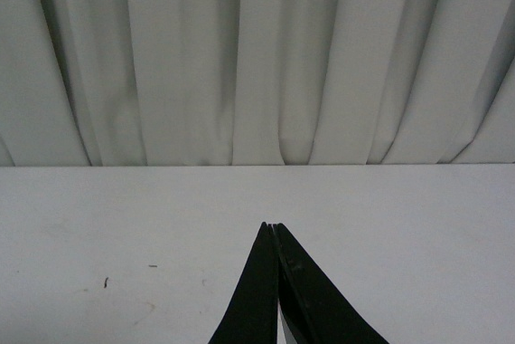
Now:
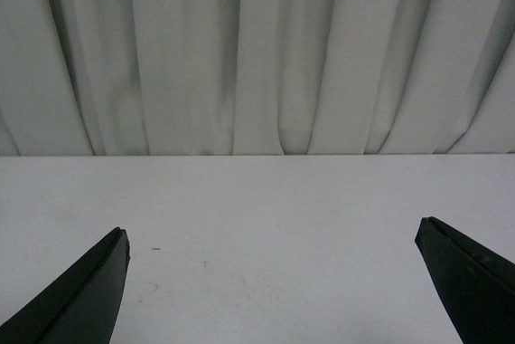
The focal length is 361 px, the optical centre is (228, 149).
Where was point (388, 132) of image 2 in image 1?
[392, 142]
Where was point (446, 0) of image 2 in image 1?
[452, 8]
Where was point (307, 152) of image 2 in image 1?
[308, 162]
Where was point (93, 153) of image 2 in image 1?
[89, 163]
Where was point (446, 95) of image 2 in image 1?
[451, 105]
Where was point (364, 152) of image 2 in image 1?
[367, 162]
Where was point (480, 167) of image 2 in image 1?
[485, 177]
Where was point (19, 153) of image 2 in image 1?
[13, 163]
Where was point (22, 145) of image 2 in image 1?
[16, 155]
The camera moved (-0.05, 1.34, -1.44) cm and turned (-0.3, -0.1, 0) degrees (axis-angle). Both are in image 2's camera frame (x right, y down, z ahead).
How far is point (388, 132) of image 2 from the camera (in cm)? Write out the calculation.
Same point in image 1: (392, 142)
Lens distortion: small
With the camera's turn undone = (392, 142) rotated by (0.3, 0.1, 0) degrees = (393, 140)
Parallax in y = 140 - 132 = 8 px, too small to triangulate
Depth by eye ≈ 58.3 cm
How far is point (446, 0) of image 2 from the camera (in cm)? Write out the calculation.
Same point in image 1: (452, 8)
Lens distortion: small
With the camera's turn undone = (452, 8) rotated by (0.3, 0.1, 0) degrees = (453, 6)
Parallax in x = 453 - 446 = 7 px, too small to triangulate
Depth by eye ≈ 43.9 cm
